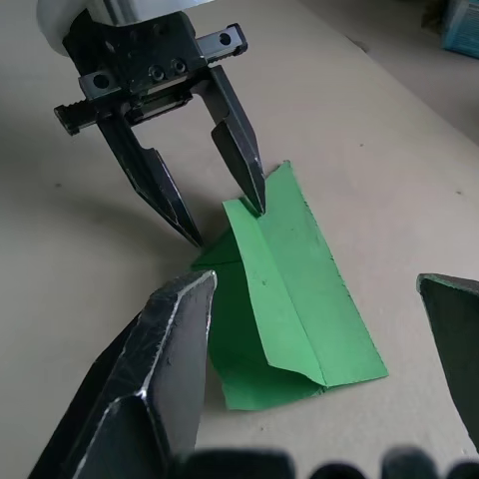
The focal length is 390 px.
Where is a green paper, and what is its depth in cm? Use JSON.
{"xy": [289, 339], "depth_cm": 16.0}
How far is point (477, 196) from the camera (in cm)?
24.7
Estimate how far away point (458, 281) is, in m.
0.087
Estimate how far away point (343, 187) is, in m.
0.237
